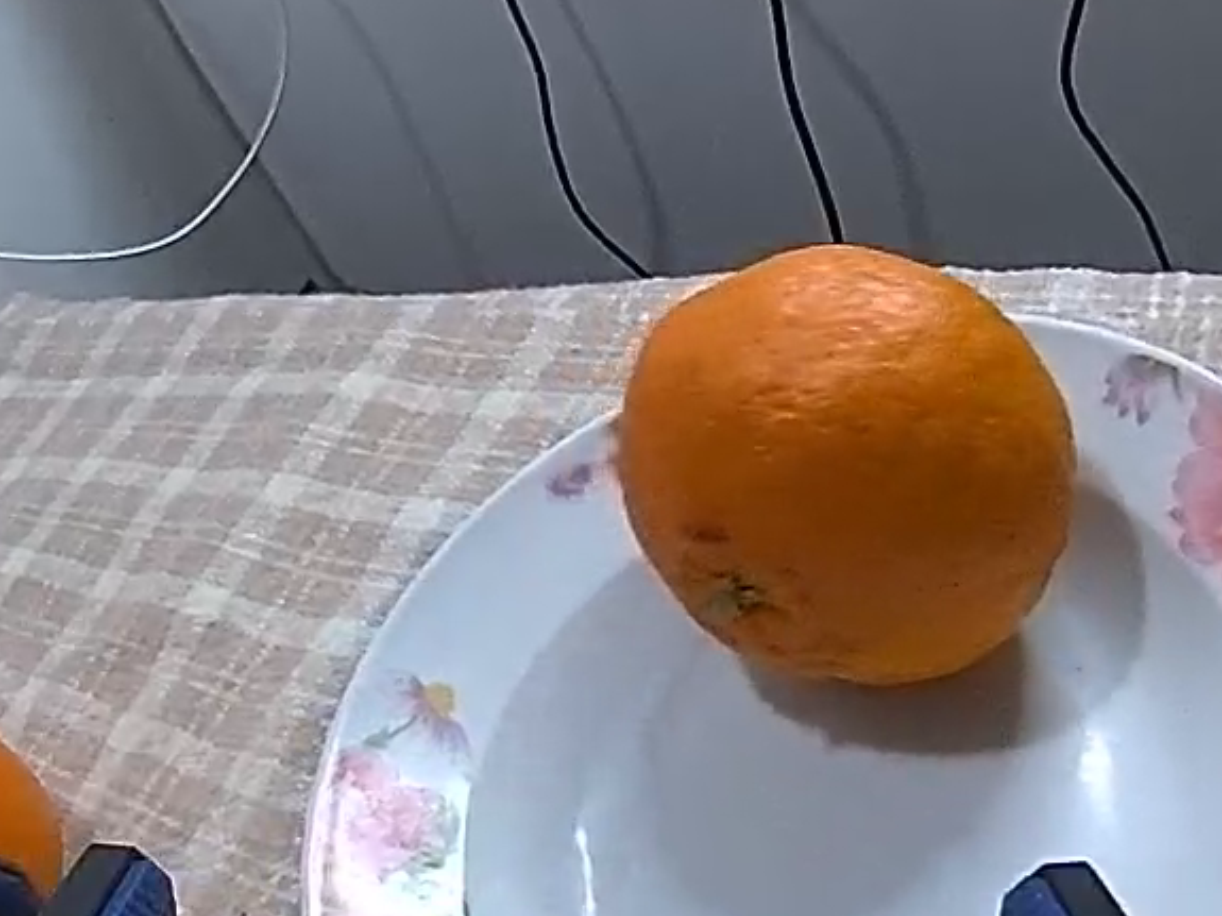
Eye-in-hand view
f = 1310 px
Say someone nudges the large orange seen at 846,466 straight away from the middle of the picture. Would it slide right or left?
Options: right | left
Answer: right
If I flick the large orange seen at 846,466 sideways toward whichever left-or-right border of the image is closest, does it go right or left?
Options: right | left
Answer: right
